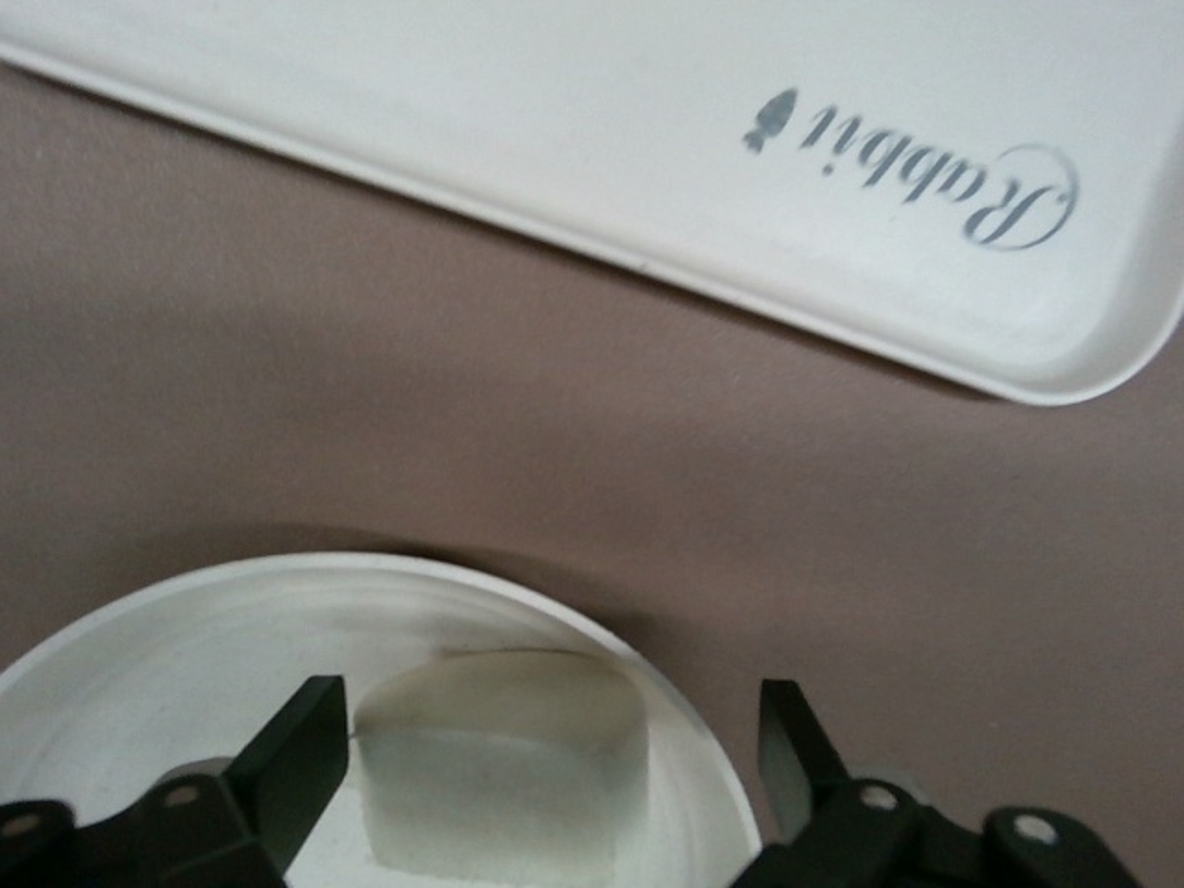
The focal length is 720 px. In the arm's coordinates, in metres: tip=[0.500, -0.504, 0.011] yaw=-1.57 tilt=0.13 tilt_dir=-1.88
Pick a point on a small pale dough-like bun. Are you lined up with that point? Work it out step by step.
Small pale dough-like bun: pixel (494, 770)
Going straight down, the gripper lands at: (552, 723)
Error right in the image ≈ -0.013 m
Error up in the image ≈ 0.000 m
Image right, in the arm's axes = (cos(yaw), sin(yaw)) = (cos(-1.57), sin(-1.57)) = (0.001, -1.000)
Image up, in the arm's axes = (-sin(yaw), cos(yaw)) = (1.000, 0.001)
Move = error right × image right + error up × image up = -0.013 × (0.001, -1.000) + 0.000 × (1.000, 0.001) = (0.000, 0.013) m
Goal = tip + move = (0.500, -0.504) + (0.000, 0.013) = (0.500, -0.491) m
Distance to move = √(0.000² + 0.013²) = 0.013 m
Lined up (within 0.02 m)? 0.013 < 0.02, so yes
